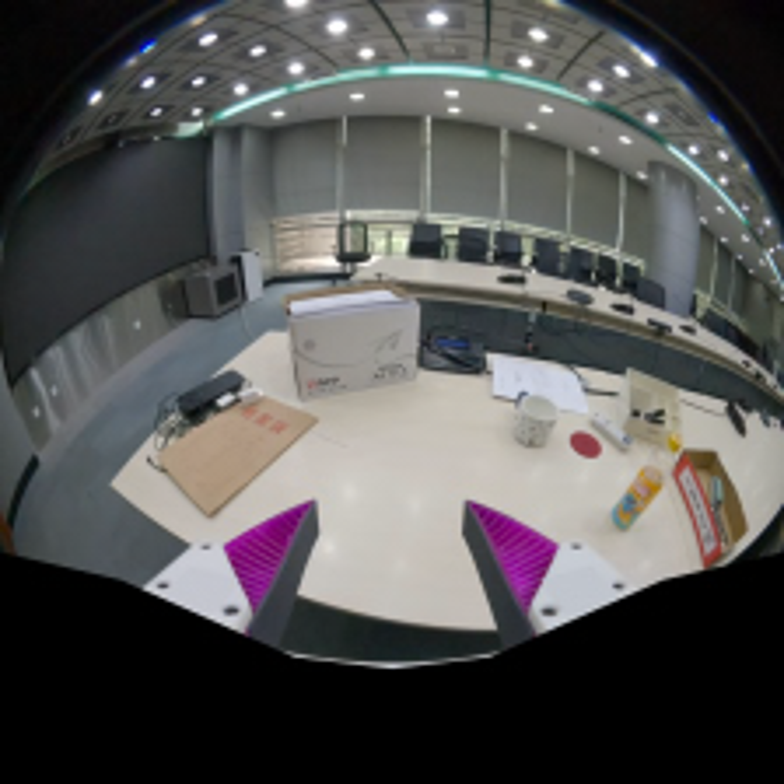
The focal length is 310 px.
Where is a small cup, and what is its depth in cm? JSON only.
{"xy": [533, 421], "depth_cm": 59.2}
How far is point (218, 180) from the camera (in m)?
2.929
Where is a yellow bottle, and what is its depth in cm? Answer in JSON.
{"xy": [642, 495], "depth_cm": 37.1}
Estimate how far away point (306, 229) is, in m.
4.734
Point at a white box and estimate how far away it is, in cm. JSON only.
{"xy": [355, 341], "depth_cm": 72.0}
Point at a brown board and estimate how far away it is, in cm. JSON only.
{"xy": [236, 449], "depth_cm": 59.7}
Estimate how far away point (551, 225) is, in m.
4.459
